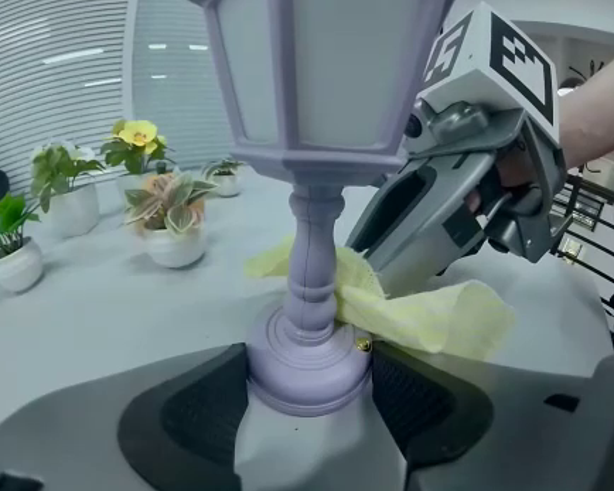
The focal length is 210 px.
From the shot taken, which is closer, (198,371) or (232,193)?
(198,371)

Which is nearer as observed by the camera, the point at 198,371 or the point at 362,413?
the point at 198,371

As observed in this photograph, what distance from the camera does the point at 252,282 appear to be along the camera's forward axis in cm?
17.7

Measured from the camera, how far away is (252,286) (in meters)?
0.172

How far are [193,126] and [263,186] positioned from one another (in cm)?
46.1

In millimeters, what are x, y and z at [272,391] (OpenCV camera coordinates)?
(-15, 65, 84)

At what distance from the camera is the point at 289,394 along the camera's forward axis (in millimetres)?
81

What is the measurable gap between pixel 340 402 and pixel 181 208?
0.171m

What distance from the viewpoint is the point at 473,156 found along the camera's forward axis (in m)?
0.086

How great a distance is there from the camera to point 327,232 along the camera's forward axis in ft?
0.223

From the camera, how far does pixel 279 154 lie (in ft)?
0.151

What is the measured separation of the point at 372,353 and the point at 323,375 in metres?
0.026

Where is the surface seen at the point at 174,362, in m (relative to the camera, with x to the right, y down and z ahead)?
(-0.048, 0.043, 0.066)

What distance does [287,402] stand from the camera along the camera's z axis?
0.282 ft

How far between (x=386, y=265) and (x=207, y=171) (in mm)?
381

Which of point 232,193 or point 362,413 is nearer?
point 362,413

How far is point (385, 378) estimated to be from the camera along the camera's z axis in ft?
0.262
